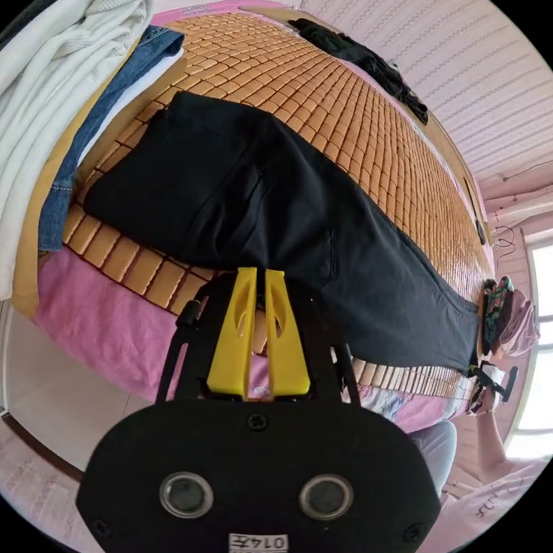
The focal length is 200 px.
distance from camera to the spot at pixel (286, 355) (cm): 7.5
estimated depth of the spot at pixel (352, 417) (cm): 4.9
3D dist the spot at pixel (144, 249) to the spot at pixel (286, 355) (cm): 15.8
